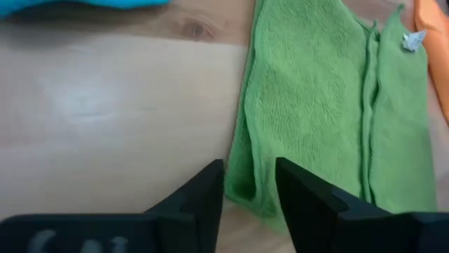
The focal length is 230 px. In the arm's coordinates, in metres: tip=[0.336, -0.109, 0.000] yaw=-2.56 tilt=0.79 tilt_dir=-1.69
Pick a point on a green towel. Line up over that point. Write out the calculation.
Green towel: pixel (332, 107)
Going straight down, the gripper lands at: (237, 169)
Offset right in the picture ≈ 0.084 m
Offset up in the picture ≈ 0.046 m
Picture right, in the arm's axes = (cos(yaw), sin(yaw)) = (cos(-2.56), sin(-2.56)) = (-0.836, -0.549)
Picture up, in the arm's axes = (-sin(yaw), cos(yaw)) = (0.549, -0.836)
Move = offset right × picture right + offset up × picture up = 0.084 × (-0.836, -0.549) + 0.046 × (0.549, -0.836) = (-0.045, -0.085) m
Goal = tip + move = (0.336, -0.109) + (-0.045, -0.085) = (0.291, -0.194) m
Distance to move = √((-0.045)² + (-0.085)²) = 0.096 m
Already lined up (within 0.02 m)? 0.096 ≥ 0.02, so no
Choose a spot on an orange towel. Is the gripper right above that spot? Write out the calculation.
Orange towel: pixel (431, 18)
Going straight down, the gripper lands at: (237, 169)
Offset right in the picture ≈ 0.304 m
Offset up in the picture ≈ 0.206 m
Picture right, in the arm's axes = (cos(yaw), sin(yaw)) = (cos(-2.56), sin(-2.56)) = (-0.836, -0.549)
Picture up, in the arm's axes = (-sin(yaw), cos(yaw)) = (0.549, -0.836)
Move = offset right × picture right + offset up × picture up = 0.304 × (-0.836, -0.549) + 0.206 × (0.549, -0.836) = (-0.141, -0.339) m
Goal = tip + move = (0.336, -0.109) + (-0.141, -0.339) = (0.195, -0.448) m
Distance to move = √((-0.141)² + (-0.339)²) = 0.367 m
Lined up (within 0.02 m)? 0.367 ≥ 0.02, so no
